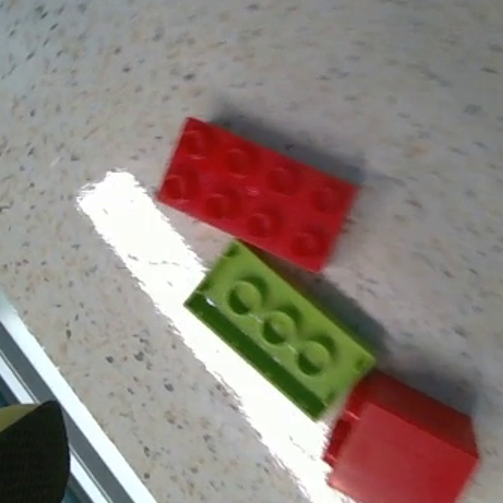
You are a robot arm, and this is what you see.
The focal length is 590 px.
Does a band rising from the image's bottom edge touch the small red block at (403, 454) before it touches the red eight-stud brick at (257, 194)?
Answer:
yes
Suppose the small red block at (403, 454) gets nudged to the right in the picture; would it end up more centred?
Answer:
no
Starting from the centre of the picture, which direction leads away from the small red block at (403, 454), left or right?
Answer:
left
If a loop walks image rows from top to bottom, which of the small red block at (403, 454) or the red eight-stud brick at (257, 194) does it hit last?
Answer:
the small red block
